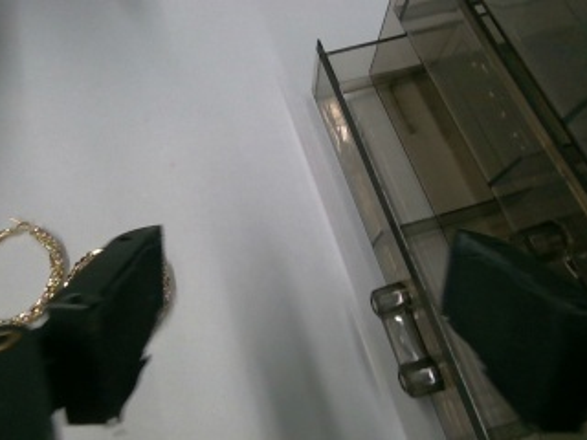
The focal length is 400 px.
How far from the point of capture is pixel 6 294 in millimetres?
150

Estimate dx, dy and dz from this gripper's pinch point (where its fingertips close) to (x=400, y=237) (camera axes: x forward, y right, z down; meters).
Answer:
(0.038, 0.039, 0.000)

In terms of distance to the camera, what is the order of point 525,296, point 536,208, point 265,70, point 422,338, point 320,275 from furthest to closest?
point 265,70 → point 320,275 → point 422,338 → point 536,208 → point 525,296

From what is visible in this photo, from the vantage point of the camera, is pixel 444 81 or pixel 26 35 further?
pixel 26 35

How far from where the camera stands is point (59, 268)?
153mm

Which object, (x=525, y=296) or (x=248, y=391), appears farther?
(x=248, y=391)

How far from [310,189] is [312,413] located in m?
0.087

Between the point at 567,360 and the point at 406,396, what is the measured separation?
8.7 centimetres

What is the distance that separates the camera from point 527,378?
73mm

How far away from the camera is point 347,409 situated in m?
0.141

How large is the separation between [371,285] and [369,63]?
107 millimetres

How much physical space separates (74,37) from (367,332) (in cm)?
20.3

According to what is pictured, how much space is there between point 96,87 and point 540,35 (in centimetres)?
18.0

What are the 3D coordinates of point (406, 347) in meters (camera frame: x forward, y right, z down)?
(0.138, 0.038, 0.043)

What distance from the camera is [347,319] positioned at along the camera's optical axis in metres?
0.152

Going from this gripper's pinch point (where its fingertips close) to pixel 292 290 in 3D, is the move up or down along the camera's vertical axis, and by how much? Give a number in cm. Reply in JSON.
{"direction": "down", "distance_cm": 2.1}

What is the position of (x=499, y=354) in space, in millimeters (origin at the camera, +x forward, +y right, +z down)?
(80, 40, 26)

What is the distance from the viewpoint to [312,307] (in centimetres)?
15.3

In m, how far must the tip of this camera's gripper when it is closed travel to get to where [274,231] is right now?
0.052

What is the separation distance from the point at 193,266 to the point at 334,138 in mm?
84

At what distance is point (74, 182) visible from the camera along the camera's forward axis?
0.555 ft

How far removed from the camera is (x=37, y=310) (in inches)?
5.79

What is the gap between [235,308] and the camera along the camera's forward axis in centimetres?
15.2

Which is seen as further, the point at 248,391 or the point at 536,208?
the point at 248,391

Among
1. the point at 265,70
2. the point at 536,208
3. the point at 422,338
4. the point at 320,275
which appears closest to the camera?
the point at 536,208

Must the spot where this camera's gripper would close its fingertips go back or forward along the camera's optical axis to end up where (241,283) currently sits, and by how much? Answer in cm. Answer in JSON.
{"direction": "forward", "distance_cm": 4.3}

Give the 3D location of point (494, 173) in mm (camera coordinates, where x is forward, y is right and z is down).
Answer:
(129, 62, -15)
